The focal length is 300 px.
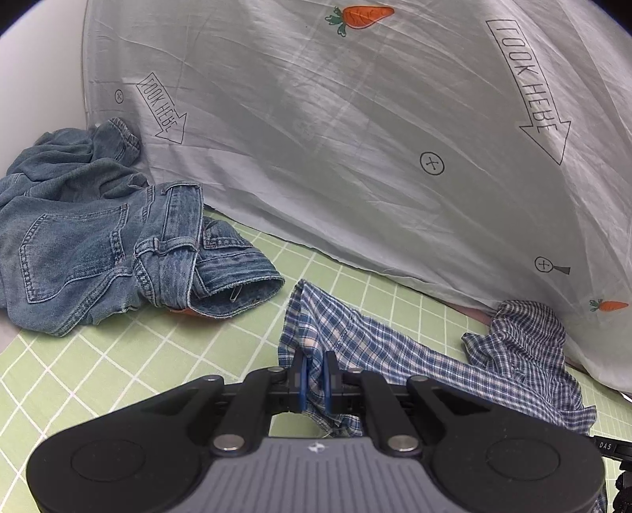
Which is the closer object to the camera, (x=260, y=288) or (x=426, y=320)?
(x=260, y=288)

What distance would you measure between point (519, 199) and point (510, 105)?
0.104m

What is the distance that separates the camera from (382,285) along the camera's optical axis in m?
0.369

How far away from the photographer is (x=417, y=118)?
0.252 meters

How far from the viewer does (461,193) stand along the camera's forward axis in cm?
28.6

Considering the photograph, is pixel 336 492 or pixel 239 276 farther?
pixel 239 276

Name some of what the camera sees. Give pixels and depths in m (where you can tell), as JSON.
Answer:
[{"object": "green grid mat", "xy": [118, 354], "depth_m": 0.203}, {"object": "blue-and-white checked shirt", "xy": [394, 347]}]

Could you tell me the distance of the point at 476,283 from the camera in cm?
35.1

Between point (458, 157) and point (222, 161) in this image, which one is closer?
point (458, 157)

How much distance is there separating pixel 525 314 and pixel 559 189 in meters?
0.190

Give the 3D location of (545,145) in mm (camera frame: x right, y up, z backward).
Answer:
(218, 135, -192)

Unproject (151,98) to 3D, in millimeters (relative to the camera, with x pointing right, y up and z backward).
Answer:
(-257, 294, -334)

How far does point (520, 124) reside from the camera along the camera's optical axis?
0.195 meters

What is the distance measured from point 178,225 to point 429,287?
0.308 metres

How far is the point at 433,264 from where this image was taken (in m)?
0.356

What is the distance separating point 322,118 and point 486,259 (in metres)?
0.260

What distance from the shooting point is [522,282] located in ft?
1.051

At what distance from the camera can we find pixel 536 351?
1.103ft
